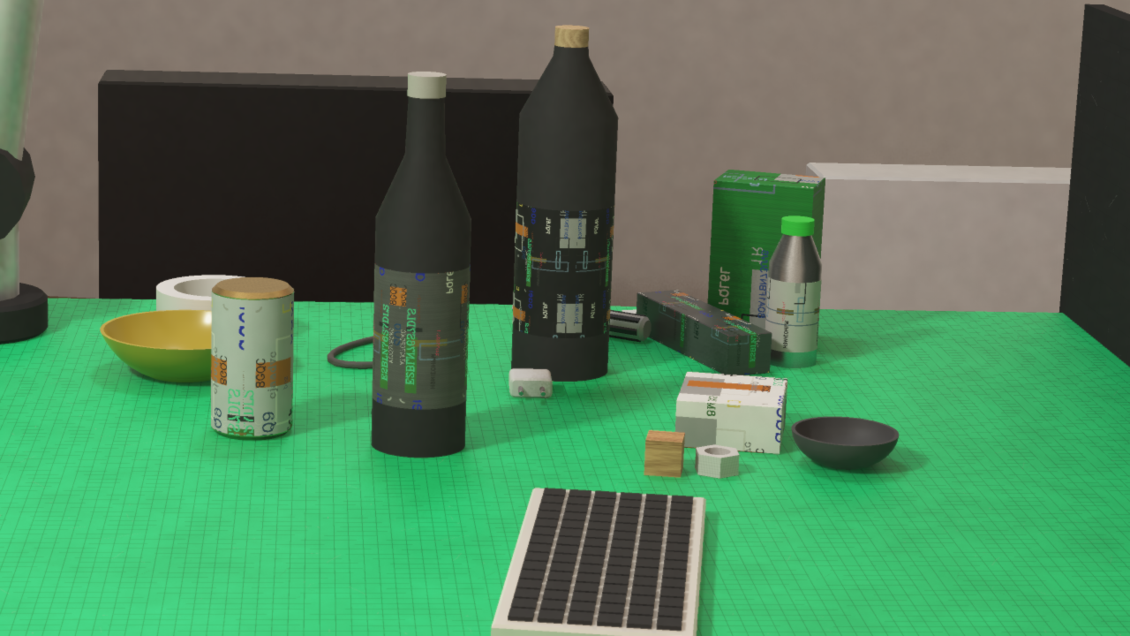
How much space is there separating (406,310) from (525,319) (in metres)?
0.290

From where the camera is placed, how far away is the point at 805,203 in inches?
94.08

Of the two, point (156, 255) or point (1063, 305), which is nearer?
point (1063, 305)

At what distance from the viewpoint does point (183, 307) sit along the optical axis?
2.324m

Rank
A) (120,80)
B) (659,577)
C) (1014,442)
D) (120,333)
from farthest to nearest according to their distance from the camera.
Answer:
(120,80)
(120,333)
(1014,442)
(659,577)

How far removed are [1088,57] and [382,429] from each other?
0.911m

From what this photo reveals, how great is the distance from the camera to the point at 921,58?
5.110m

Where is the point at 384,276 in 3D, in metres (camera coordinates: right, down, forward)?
(-0.142, -0.032, 2.001)

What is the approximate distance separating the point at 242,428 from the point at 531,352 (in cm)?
32.8

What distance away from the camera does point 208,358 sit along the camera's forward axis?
218.5 cm

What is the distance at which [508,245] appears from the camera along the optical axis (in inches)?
147.19

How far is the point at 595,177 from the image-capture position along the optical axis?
2.235 metres

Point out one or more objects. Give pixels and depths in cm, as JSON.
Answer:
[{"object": "bowl", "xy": [163, 334], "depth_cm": 230.0}, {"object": "box", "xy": [706, 333], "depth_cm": 233.8}]

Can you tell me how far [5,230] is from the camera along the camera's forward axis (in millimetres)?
2305

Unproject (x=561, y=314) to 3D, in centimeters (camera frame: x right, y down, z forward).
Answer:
(-0.4, -0.3, 225.6)

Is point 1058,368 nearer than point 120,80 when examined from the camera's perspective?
Yes

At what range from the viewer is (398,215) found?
1985 millimetres

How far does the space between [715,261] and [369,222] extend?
1.358m
